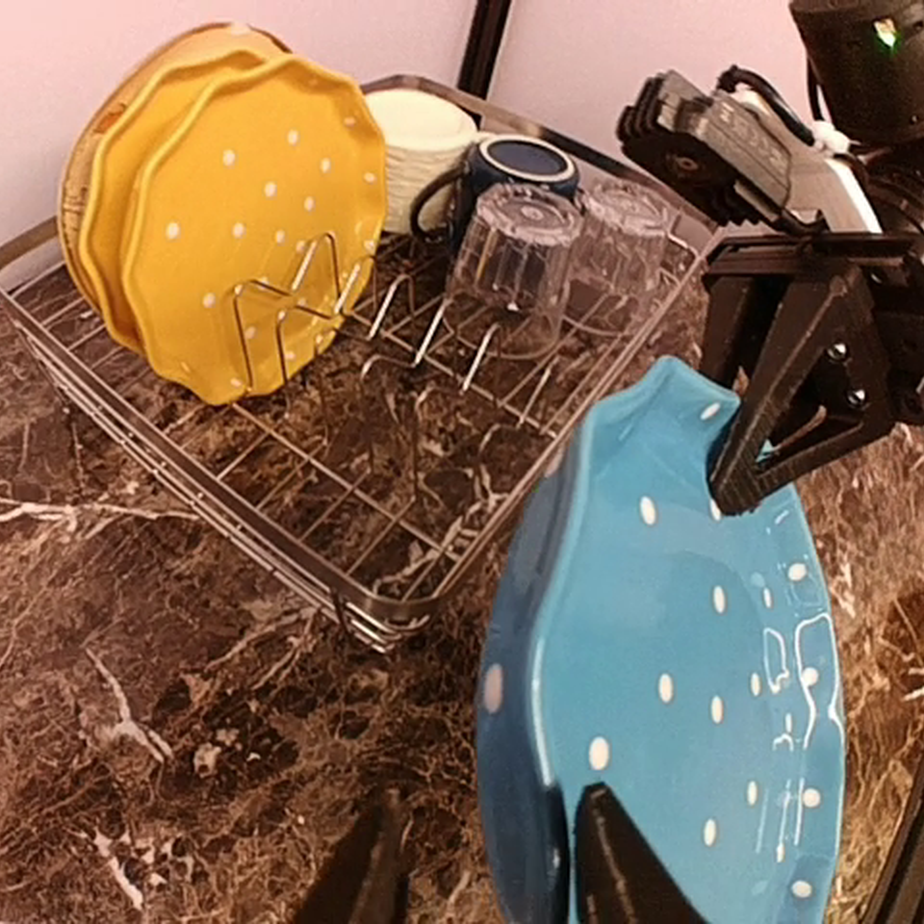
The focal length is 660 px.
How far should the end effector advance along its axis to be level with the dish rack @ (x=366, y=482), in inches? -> 11.0 in in the pointing direction.
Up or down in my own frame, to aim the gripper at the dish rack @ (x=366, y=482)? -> It's down in the gripper's frame.
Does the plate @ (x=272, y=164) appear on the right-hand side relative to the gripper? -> No
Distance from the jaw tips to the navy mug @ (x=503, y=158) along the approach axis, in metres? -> Something like 0.422 m.
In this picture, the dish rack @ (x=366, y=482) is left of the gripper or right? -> Should be left.
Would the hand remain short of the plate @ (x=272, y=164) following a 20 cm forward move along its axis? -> Yes
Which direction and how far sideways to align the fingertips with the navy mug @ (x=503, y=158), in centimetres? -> About 1.3 cm to the right.
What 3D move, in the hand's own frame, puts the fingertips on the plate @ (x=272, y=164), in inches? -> Shift 4.5 in to the left, 4.1 in up and 11.6 in forward.
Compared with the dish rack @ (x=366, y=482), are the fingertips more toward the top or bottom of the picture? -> The fingertips are closer to the bottom edge than the dish rack @ (x=366, y=482).
